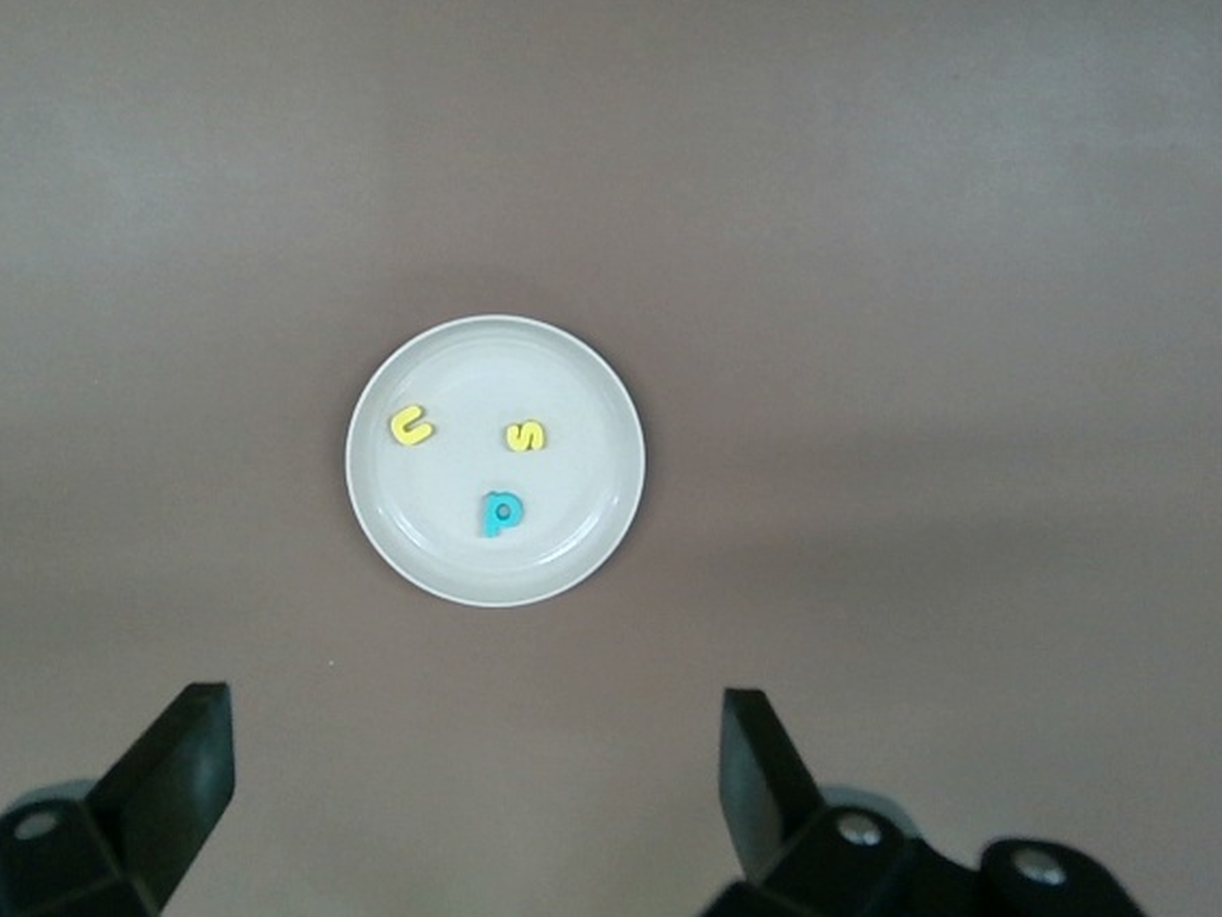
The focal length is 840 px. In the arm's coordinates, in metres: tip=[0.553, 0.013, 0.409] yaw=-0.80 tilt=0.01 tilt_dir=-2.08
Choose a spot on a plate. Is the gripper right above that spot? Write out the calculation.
Plate: pixel (493, 433)
Going straight down, the gripper lands at: (514, 415)
Error right in the image ≈ -0.015 m
Error up in the image ≈ -0.012 m
Image right, in the arm's axes = (cos(yaw), sin(yaw)) = (cos(-0.80), sin(-0.80)) = (0.697, -0.717)
Image up, in the arm's axes = (-sin(yaw), cos(yaw)) = (0.717, 0.697)
Move = error right × image right + error up × image up = -0.015 × (0.697, -0.717) + (-0.012) × (0.717, 0.697) = (-0.019, 0.002) m
New position = tip + move = (0.553, 0.013) + (-0.019, 0.002) = (0.534, 0.015) m
Length of the move = √((-0.019)² + 0.002²) = 0.019 m
Lined up (within 0.02 m)? 0.019 < 0.02, so yes
